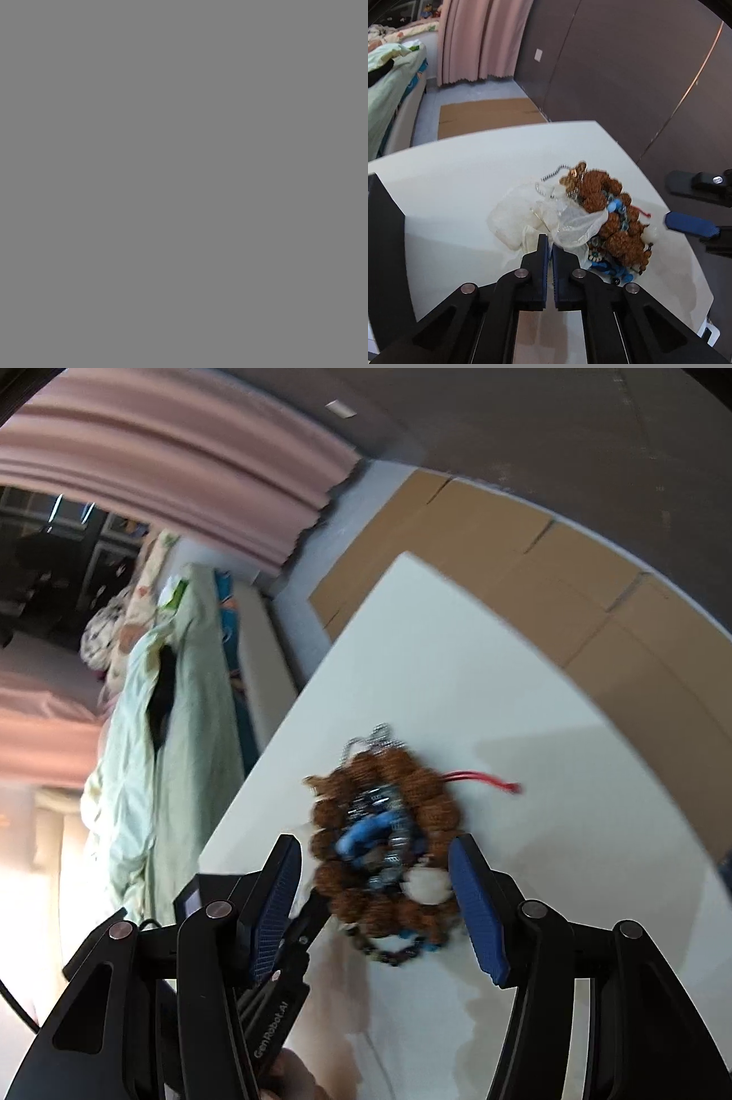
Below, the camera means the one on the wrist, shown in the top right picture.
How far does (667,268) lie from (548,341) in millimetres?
148

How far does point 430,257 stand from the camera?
100 mm

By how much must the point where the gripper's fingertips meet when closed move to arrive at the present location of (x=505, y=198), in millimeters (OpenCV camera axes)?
(-38, -30, 22)

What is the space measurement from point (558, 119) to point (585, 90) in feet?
0.91

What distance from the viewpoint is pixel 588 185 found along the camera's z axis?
135 mm

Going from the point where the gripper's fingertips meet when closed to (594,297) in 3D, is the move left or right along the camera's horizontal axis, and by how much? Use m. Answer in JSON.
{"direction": "right", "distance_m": 0.019}

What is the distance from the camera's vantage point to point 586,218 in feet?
0.38

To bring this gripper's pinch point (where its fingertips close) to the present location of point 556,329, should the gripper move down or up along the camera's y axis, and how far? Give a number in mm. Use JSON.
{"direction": "down", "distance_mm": 63}

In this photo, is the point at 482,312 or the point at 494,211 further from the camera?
the point at 494,211

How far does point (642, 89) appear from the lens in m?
0.48

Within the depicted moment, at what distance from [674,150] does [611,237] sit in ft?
1.67

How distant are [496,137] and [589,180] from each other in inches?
4.94

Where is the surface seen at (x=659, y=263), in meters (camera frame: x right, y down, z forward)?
(0.119, 0.086, 0.144)

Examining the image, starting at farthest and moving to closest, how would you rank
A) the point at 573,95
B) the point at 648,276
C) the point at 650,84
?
the point at 573,95, the point at 650,84, the point at 648,276

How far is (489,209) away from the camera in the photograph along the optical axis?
0.14 meters

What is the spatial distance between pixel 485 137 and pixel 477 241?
12.6 cm

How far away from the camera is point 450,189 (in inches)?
5.54

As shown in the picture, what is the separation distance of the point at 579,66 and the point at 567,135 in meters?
0.72

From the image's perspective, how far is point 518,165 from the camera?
17.9cm

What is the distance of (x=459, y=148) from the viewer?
0.568ft

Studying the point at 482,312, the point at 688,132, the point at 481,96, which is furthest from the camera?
the point at 481,96

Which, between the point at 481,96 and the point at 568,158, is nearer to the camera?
the point at 568,158

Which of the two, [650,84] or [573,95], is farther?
[573,95]

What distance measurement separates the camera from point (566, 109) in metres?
0.89

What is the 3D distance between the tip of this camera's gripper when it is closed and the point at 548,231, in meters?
0.02

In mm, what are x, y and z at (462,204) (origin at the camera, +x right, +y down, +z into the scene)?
(-76, 18, 136)

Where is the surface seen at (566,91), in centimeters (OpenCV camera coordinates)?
(8.8, -49.5, 85.2)
